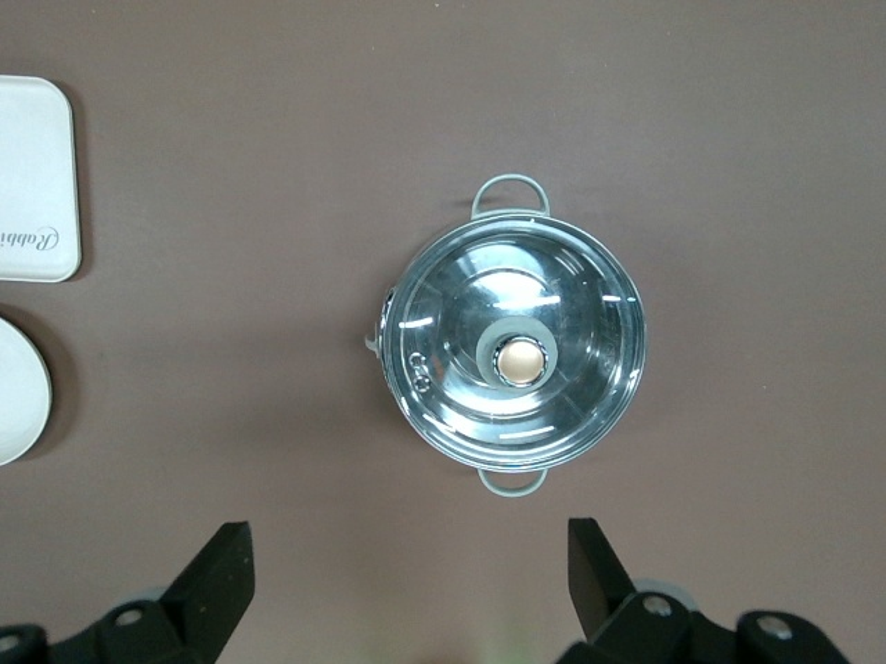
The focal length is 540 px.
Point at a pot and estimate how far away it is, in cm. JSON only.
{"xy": [508, 345], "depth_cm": 44.7}
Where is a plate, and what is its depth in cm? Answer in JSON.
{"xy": [25, 388], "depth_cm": 62.0}
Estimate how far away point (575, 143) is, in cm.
58.4
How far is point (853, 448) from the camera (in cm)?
63.9
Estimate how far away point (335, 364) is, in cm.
62.9
